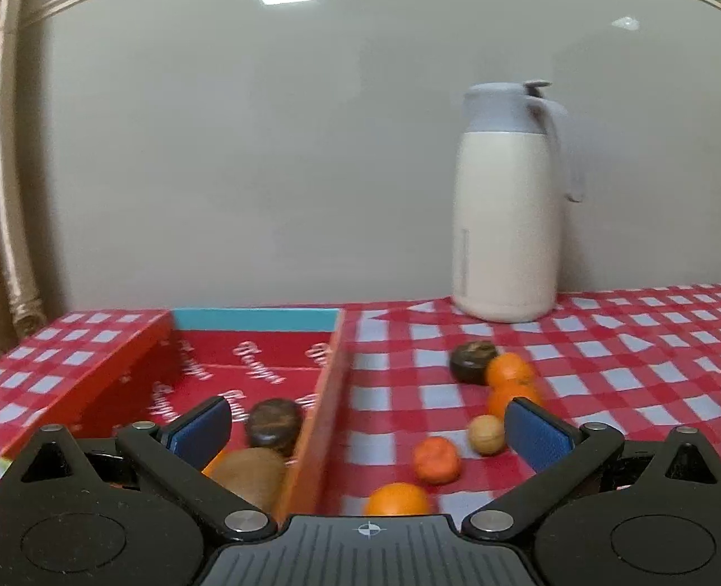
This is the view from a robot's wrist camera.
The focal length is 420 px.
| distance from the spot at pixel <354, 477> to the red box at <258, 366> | 0.167 m |
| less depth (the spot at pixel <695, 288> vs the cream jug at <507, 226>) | the cream jug at <507, 226> |
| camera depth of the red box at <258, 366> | 0.371 m |
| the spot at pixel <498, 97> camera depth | 0.388 m |
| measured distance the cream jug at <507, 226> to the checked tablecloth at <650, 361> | 0.204 m |
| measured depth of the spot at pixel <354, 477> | 0.238 m |
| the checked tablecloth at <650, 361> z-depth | 0.333 m |
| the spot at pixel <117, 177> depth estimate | 0.543 m |
